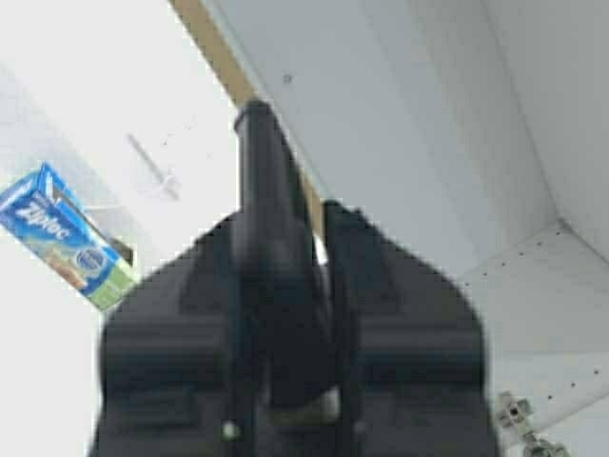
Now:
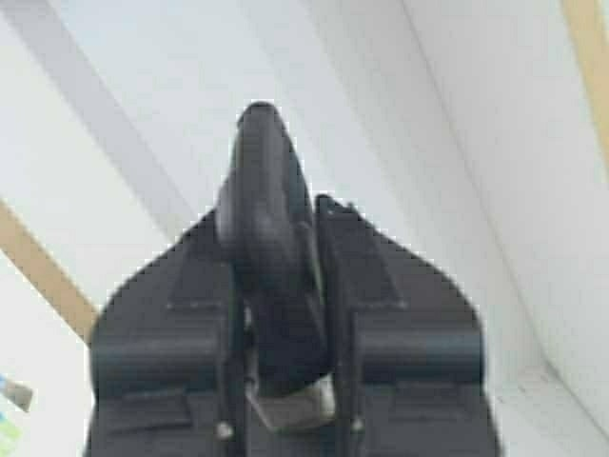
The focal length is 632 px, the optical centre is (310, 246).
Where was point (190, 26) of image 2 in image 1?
out of view
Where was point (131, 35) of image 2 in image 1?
out of view
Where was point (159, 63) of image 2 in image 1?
out of view
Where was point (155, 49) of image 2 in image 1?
out of view
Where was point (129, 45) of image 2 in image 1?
out of view
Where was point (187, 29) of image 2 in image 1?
out of view
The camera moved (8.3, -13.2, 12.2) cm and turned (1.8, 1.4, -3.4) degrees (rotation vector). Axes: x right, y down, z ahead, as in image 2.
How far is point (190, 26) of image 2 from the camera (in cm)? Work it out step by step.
Same point in image 1: out of view, so can't triangulate
Estimated depth ≈ 58.1 cm
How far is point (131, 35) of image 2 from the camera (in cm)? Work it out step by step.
Same point in image 1: out of view, so can't triangulate
Estimated depth ≈ 56.5 cm
